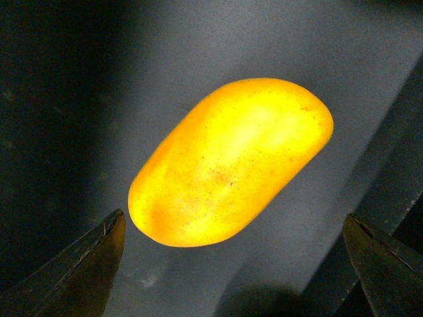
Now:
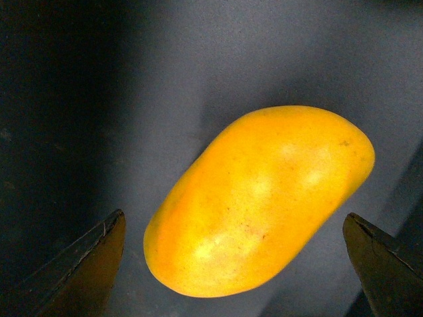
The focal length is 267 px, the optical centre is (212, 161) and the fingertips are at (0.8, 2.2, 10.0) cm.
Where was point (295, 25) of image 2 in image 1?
[277, 12]
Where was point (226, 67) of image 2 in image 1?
[215, 45]
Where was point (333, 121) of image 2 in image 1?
[297, 90]
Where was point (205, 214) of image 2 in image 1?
[183, 162]
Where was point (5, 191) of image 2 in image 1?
[3, 149]
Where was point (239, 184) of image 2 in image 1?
[214, 137]
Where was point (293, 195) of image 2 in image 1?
[258, 148]
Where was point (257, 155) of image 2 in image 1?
[231, 113]
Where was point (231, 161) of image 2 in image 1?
[209, 117]
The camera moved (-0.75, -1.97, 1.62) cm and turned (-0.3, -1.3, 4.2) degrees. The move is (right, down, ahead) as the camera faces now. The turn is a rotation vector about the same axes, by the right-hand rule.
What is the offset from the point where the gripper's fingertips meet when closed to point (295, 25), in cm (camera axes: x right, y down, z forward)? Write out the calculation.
Same point in image 1: (277, 12)
Lens distortion: small
With the camera's turn undone = (277, 12) rotated by (0.3, 1.3, -4.2) degrees = (272, 5)
Disparity in x = 272 - 295 = -23 px
Pixels from centre = 272 - 212 = 60 px
Depth = (focal length * move right - pixels from centre * move ahead) / disparity = (267 * (-0.75) - 60 * 1.62) / (-23) = (-200.25 - 97.2) / (-23) = -297.45 / (-23) = 12.9 cm
Right of the camera = (x - centre x) * depth / focal length = (295 - 212) * 12.9 / 267 = 4.0 cm
Down from the camera = (y - centre y) * depth / focal length = (25 - 161) * 12.9 / 267 = -6.6 cm
Offset = (right, down, depth) - fingertips = (4.0, -6.6, 12.9) - (0.8, 2.2, 10.0) = (3.2, -8.8, 2.9) cm
Between the fingers? no
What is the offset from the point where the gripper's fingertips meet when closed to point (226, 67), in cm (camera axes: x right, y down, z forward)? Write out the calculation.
Same point in image 1: (215, 45)
Lens distortion: small
With the camera's turn undone = (215, 45) rotated by (0.3, 1.3, -4.2) degrees = (212, 43)
Disparity in y = 43 - 67 = -24 px
Pixels from centre = 43 - 161 = -118 px
Depth = (focal length * move down - pixels from centre * move ahead) / disparity = (267 * (-1.97) - (-118) * 1.62) / (-24) = (-525.99 - (-191.16)) / (-24) = -334.83 / (-24) = 14.0 cm
Right of the camera = (x - centre x) * depth / focal length = (226 - 212) * 14.0 / 267 = 0.7 cm
Down from the camera = (y - centre y) * depth / focal length = (67 - 161) * 14.0 / 267 = -4.9 cm
Offset = (right, down, depth) - fingertips = (0.7, -4.9, 14.0) - (0.8, 2.2, 10.0) = (-0.1, -7.1, 4.0) cm
Between the fingers? no
